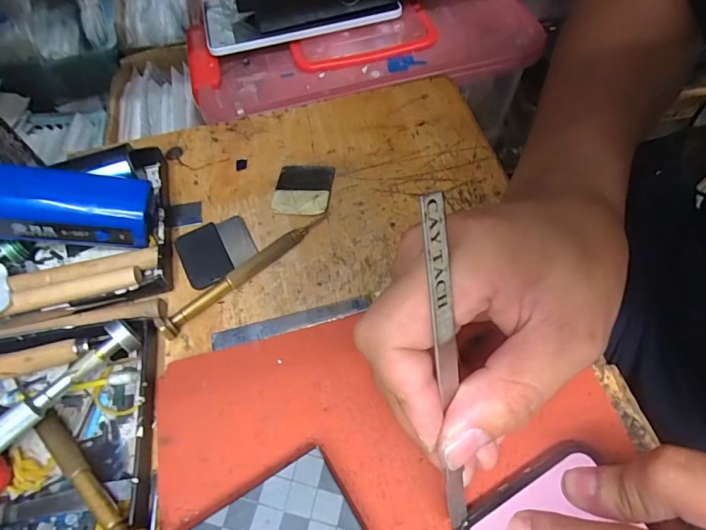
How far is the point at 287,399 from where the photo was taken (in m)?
0.204

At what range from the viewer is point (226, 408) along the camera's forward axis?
0.666ft

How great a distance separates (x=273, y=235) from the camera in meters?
0.258

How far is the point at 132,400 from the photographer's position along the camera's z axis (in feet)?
0.682

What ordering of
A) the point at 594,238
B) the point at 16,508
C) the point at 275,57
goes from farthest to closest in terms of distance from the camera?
the point at 275,57 > the point at 16,508 > the point at 594,238

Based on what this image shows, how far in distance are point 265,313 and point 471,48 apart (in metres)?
0.309

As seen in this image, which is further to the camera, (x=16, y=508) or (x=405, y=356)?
(x=16, y=508)

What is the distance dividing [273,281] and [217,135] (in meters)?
0.127

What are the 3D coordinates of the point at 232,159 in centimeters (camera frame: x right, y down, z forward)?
(-8.1, -7.2, 28.9)

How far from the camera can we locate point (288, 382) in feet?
0.680

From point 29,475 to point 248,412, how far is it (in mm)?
97

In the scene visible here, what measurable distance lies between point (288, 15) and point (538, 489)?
40.3 cm

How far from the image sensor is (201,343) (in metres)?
0.226

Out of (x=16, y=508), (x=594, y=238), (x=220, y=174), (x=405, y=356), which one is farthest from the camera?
(x=220, y=174)

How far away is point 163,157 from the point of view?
11.11 inches

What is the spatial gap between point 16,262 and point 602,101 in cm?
33.9

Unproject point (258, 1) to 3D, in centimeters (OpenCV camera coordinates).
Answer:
(-8.2, -22.8, 36.9)

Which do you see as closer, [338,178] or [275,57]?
[338,178]

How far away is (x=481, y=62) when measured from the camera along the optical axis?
1.186 feet

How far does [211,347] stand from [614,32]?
0.288 meters

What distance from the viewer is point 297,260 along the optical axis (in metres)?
0.248

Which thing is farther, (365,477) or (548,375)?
(365,477)

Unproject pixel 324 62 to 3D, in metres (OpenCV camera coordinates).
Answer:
(-0.025, -0.180, 0.379)
